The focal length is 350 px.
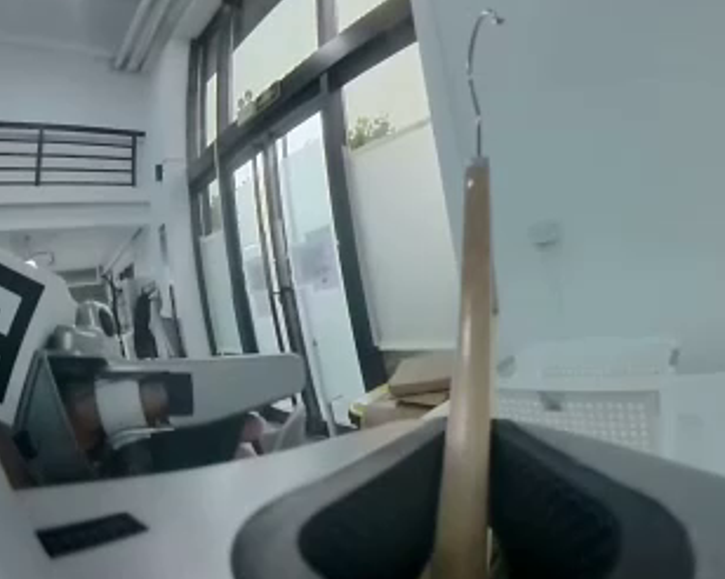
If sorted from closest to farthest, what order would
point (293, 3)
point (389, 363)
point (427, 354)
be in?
point (427, 354) → point (389, 363) → point (293, 3)

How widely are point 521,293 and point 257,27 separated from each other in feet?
11.411

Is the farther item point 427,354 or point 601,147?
point 427,354

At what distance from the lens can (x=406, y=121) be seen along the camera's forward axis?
190.2 centimetres

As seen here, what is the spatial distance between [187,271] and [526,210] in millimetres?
3710

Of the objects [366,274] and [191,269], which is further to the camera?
[191,269]

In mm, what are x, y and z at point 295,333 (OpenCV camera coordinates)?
(-511, 330, 2799)

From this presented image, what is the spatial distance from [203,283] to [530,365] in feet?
12.651

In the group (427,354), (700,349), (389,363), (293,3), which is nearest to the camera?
(700,349)

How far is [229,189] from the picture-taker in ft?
10.839

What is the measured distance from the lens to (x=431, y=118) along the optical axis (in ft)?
4.500

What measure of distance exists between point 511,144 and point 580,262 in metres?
0.503

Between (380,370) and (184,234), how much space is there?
9.365 feet

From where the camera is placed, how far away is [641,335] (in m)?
0.904

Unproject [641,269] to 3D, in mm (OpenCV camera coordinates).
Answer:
(858, -44, 880)

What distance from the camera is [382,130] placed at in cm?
204.2

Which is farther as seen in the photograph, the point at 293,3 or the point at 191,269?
the point at 191,269

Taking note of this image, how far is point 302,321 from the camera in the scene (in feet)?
9.081

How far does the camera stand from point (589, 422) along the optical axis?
0.474 metres

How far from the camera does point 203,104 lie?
376.8 centimetres

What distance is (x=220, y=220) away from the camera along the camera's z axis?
11.375ft

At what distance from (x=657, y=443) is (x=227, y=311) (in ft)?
11.970

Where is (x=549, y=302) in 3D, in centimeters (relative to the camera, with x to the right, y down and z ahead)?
(64.7, 5.8, 112.8)
